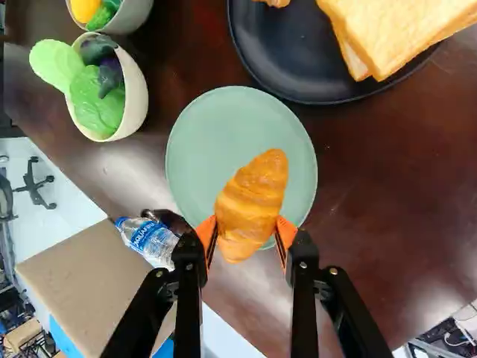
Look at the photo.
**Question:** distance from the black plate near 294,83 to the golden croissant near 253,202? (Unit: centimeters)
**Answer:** ~17.0 cm

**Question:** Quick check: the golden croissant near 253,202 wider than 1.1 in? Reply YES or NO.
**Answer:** YES

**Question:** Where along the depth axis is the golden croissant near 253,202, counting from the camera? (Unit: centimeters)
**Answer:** ~16.0 cm

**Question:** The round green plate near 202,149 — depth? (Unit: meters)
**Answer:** ~0.299 m

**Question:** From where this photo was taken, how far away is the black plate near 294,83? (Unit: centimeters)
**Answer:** ~22.7 cm

